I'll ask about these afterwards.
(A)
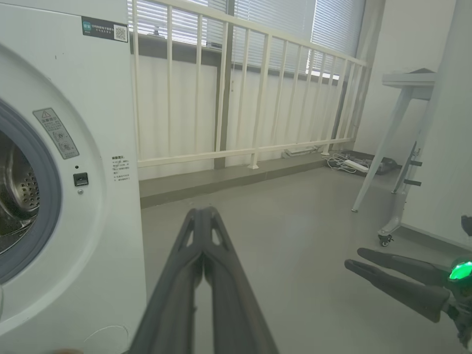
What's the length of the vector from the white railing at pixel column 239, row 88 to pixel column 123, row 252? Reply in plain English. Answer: Around 134.6 centimeters, point to point.
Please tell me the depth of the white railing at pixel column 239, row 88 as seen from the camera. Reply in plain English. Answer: I'd estimate 157.1 centimeters.
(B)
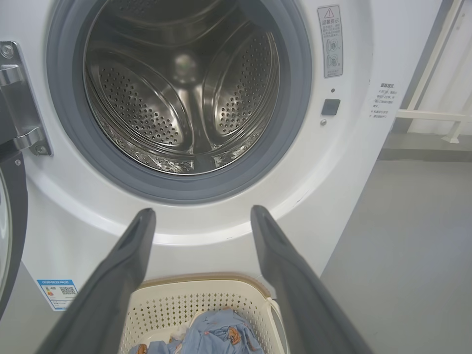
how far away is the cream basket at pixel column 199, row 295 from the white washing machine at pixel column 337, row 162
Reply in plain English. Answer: That's roughly 35.3 centimeters.
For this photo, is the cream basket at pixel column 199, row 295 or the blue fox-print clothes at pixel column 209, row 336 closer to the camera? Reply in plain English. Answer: The blue fox-print clothes.
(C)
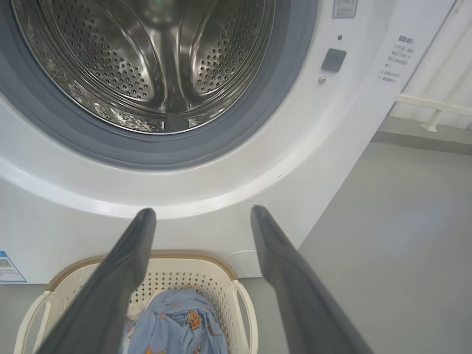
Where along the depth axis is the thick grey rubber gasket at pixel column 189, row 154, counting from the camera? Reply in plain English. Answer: The depth is 31.4 centimeters.
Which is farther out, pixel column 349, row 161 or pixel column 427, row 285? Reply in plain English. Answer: Pixel column 427, row 285, I'd say.
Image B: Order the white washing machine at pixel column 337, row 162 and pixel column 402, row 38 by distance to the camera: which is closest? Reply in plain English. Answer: Pixel column 402, row 38 is closer to the camera.
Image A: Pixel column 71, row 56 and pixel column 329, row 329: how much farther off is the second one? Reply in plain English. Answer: About 38.7 centimeters.
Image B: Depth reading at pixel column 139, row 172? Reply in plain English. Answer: I'd say 37.4 centimeters.
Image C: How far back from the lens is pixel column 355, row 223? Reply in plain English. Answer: 78.7 centimeters or so.
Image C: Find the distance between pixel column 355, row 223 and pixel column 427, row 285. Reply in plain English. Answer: Roughly 22.2 centimeters.
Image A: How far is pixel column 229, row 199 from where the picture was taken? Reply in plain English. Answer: Approximately 147.0 centimeters.
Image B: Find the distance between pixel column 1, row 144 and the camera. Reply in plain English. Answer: About 24.1 centimeters.
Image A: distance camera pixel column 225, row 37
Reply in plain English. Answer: Pixel column 225, row 37 sits about 133.9 centimeters away.
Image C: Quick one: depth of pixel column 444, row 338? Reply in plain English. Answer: Roughly 54.5 centimeters from the viewpoint.
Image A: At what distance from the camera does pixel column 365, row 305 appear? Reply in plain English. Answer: Maybe 80.3 centimeters.
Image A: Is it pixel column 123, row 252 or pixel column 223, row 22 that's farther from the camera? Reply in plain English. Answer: Probably pixel column 223, row 22.
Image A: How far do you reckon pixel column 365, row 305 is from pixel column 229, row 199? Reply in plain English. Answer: 84.4 centimeters or so.
